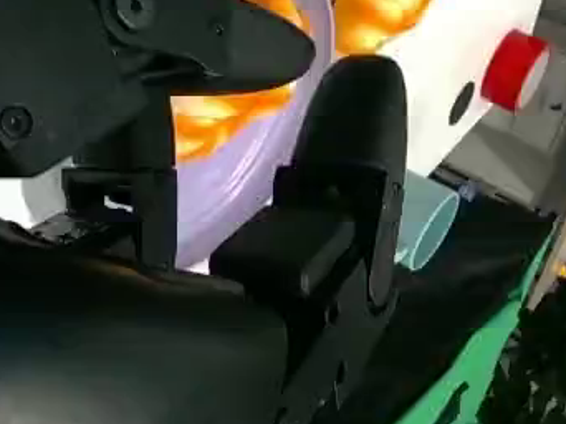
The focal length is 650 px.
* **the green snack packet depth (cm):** Green snack packet not visible.
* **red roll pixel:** (513, 73)
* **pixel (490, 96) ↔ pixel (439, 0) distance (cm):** 25.9
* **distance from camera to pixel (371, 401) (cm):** 96.7
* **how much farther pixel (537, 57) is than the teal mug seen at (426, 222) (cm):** 21.8
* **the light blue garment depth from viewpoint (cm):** No light blue garment visible.
